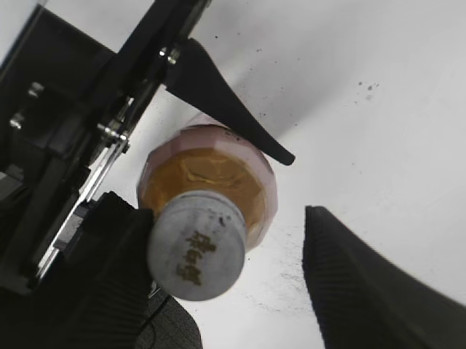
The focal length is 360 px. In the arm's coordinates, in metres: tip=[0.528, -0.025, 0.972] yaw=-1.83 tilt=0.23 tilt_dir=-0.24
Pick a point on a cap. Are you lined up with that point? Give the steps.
Cap: at (197, 251)
Spot straight below the gripper: (231, 235)
Error right in the picture ≈ -0.010 m
Error up in the picture ≈ 0.002 m
Picture right, in the arm's axes = (cos(yaw), sin(yaw)) = (cos(-1.83), sin(-1.83)) = (-0.256, -0.967)
Picture up, in the arm's axes = (-sin(yaw), cos(yaw)) = (0.967, -0.256)
Move = error right × picture right + error up × picture up = -0.010 × (-0.256, -0.967) + 0.002 × (0.967, -0.256) = (0.004, 0.009) m
Goal = tip + move = (0.528, -0.025) + (0.004, 0.009) = (0.532, -0.016) m
Distance to move = √(0.004² + 0.009²) = 0.010 m
Lined up (within 0.02 m)? 0.010 < 0.02, so yes
